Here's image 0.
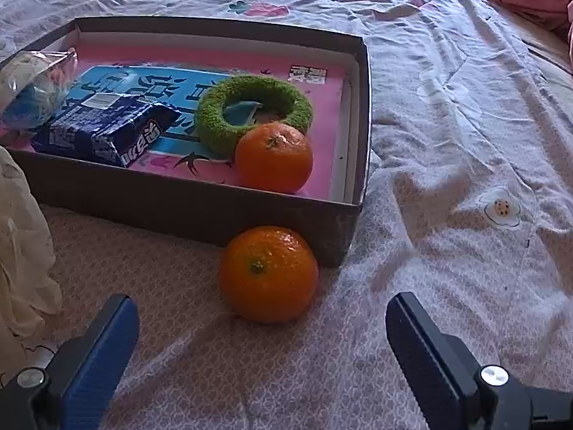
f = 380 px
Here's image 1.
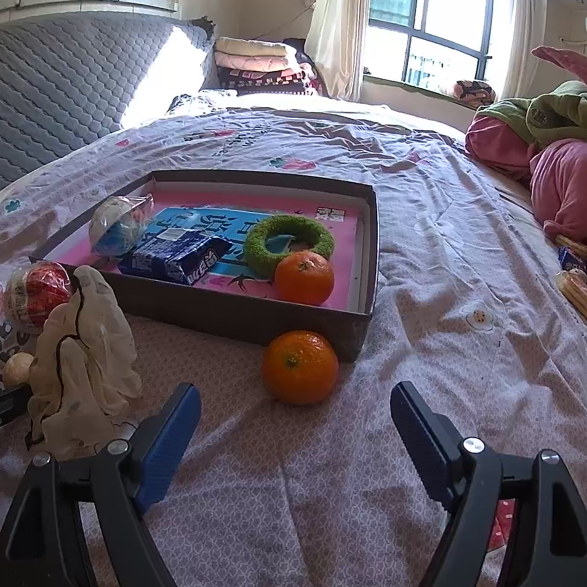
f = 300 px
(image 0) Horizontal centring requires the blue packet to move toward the right.
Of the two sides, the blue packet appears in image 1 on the left.
